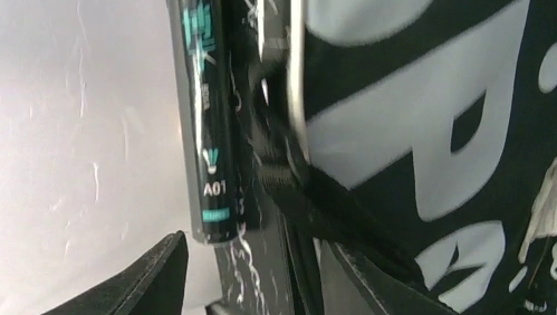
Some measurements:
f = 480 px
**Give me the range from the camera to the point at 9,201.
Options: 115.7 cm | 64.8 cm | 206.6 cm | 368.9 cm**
64.8 cm

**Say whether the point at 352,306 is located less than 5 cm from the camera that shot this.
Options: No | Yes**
No

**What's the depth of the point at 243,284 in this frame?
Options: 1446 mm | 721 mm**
721 mm

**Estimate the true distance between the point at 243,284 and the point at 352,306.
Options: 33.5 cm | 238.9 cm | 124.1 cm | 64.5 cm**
64.5 cm

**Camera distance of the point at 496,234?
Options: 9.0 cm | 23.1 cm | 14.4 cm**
23.1 cm

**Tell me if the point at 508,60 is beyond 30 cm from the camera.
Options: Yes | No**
No

